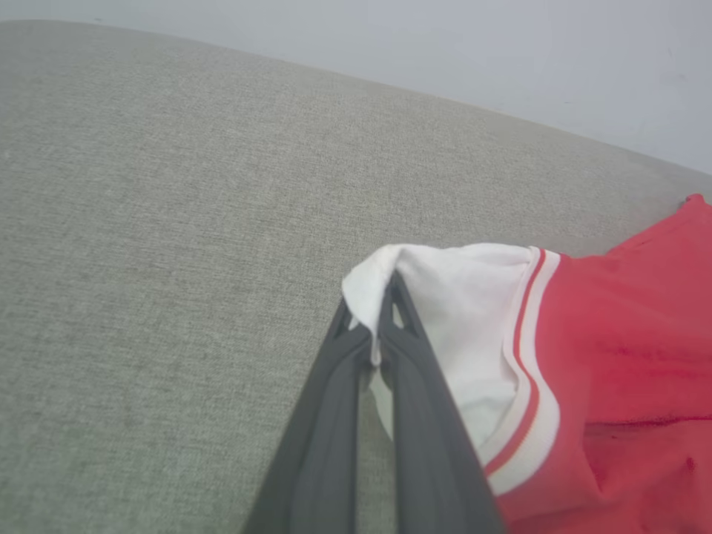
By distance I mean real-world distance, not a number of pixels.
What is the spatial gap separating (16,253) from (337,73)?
32.0cm

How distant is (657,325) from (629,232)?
10.4 cm

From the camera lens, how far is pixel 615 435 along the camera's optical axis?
0.170m

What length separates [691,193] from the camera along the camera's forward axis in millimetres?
351

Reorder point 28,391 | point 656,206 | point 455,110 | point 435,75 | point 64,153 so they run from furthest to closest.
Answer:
point 435,75, point 455,110, point 656,206, point 64,153, point 28,391

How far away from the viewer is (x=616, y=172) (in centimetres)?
34.3

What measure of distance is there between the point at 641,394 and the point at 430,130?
258mm

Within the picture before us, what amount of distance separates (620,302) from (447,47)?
488mm

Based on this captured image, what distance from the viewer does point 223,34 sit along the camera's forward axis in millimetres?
551

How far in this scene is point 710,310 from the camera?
0.751 feet

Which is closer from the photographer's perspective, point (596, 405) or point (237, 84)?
point (596, 405)

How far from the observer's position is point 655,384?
0.185m

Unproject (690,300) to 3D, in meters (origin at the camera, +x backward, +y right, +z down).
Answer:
(-0.231, 0.237, 0.025)

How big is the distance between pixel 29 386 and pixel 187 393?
0.058m

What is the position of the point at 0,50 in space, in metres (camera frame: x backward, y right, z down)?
(-0.304, -0.299, -0.181)

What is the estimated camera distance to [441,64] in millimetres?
554

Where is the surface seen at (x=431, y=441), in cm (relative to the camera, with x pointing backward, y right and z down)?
(-6.1, 1.3, 3.0)

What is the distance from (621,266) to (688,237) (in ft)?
0.367

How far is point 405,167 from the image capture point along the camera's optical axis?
27.2cm

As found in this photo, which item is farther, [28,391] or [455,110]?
[455,110]

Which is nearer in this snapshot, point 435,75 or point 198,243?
point 198,243

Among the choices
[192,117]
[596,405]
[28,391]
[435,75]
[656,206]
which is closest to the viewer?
[28,391]

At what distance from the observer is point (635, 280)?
22.9 centimetres
